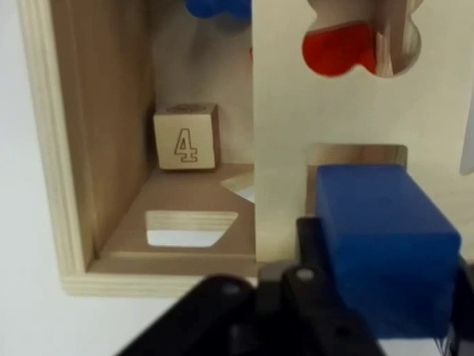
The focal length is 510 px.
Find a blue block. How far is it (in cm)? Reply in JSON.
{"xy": [384, 241], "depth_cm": 12.4}
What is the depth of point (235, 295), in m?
0.12
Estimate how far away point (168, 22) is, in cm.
28.2
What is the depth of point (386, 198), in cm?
14.4
